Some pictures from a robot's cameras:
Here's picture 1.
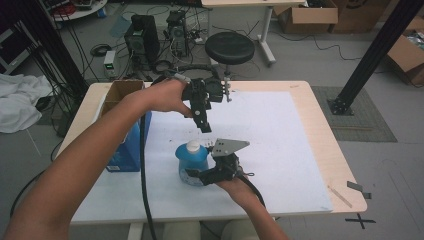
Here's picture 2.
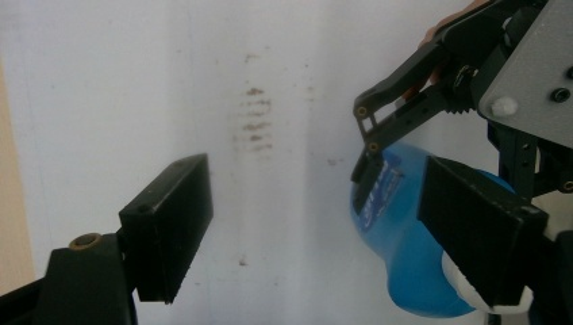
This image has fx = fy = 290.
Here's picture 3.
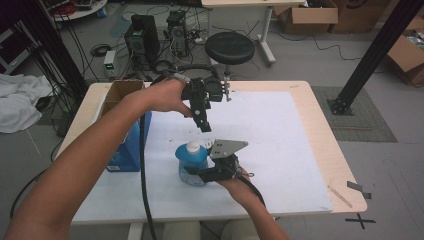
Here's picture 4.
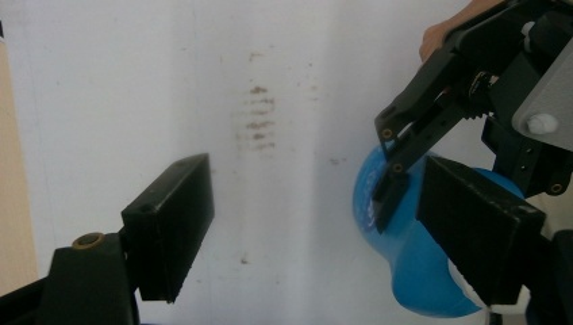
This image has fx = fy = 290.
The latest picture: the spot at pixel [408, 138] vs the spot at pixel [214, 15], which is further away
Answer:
That would be the spot at pixel [214, 15].
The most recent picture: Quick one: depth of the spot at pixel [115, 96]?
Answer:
It's about 0.300m away.
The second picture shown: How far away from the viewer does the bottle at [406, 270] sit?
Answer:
I'd estimate 0.147m.
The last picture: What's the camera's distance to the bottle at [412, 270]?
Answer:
Depth: 0.143m.
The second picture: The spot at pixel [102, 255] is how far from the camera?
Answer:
0.064m or so.
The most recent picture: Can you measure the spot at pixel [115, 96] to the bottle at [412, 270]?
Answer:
0.309m or so.
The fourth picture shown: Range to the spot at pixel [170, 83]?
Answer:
Estimated at 0.294m.
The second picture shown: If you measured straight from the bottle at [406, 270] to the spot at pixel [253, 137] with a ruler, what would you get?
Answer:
Around 0.192m, point to point.
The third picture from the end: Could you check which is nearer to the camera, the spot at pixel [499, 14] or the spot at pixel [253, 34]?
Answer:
The spot at pixel [499, 14].
